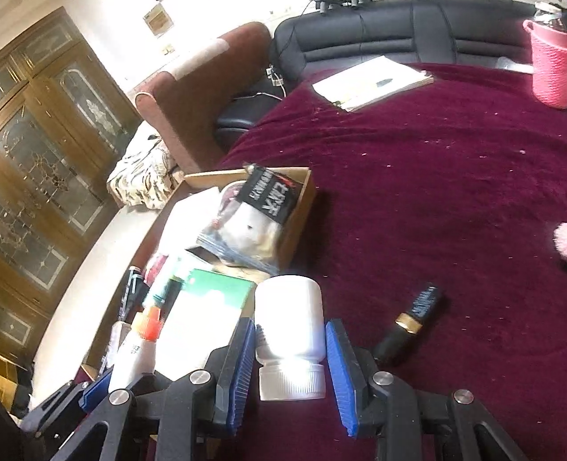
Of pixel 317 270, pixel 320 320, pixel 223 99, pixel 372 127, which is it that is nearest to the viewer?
pixel 320 320

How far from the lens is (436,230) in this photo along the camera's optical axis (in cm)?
22.6

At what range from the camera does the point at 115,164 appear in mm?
2726

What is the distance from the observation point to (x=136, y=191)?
2.02 meters

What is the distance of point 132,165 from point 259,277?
2.41 meters

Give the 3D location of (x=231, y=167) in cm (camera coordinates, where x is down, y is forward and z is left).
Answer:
(-10.4, 43.3, 8.5)

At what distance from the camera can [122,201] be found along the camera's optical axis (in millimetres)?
2347

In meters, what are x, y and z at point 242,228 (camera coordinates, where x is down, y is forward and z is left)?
(-0.002, 0.216, 0.032)

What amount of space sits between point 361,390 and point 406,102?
441 millimetres

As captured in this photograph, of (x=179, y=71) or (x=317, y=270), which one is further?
(x=179, y=71)

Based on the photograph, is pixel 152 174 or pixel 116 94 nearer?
pixel 152 174

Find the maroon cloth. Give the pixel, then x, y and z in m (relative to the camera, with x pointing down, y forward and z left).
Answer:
(470, 197), at (-0.038, 0.229, -0.189)

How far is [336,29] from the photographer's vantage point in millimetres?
1113

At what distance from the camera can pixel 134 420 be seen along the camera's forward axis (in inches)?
2.23

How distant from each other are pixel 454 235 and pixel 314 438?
0.682 ft

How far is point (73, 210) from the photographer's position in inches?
92.41

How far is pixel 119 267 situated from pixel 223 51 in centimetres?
181.9

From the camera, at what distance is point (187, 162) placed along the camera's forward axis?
1391 millimetres
